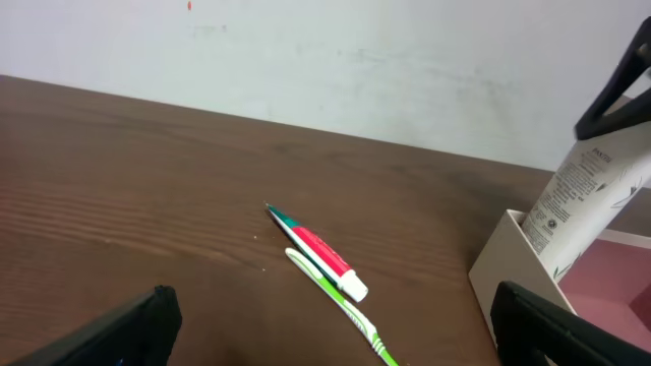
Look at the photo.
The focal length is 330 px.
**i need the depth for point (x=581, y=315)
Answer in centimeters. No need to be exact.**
34 cm.

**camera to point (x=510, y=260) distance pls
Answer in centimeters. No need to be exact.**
29 cm.

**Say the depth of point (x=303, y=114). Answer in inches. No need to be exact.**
24 in.

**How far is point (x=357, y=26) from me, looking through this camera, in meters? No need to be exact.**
0.53 m.

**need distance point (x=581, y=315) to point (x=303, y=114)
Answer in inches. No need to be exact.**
19 in.

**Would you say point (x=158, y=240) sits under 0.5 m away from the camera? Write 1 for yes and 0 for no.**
1

